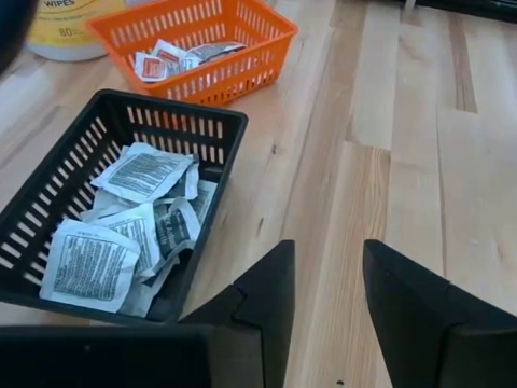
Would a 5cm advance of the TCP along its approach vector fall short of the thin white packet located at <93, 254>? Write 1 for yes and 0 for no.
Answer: 1
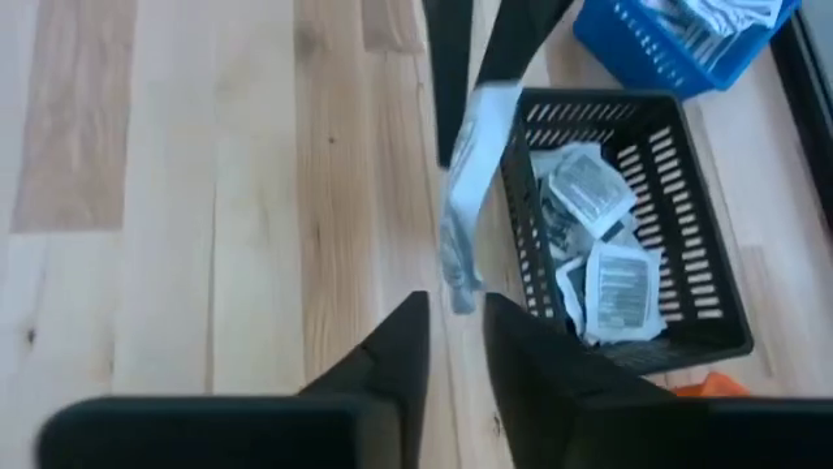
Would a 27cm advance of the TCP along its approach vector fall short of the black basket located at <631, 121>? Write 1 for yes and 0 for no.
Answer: 0
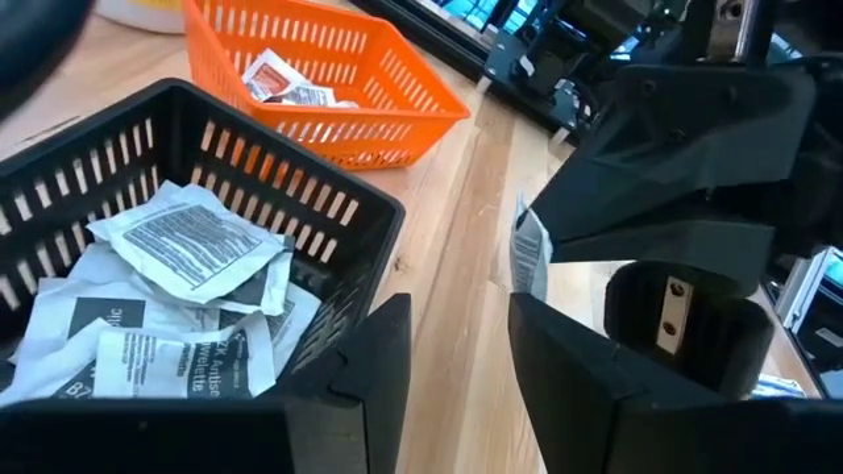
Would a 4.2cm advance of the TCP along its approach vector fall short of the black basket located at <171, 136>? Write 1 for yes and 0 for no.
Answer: 1
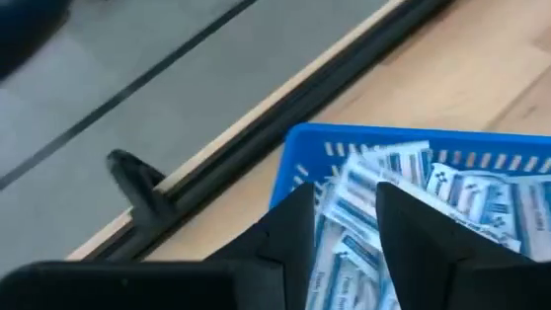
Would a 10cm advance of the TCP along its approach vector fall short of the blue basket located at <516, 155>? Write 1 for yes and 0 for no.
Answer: 0
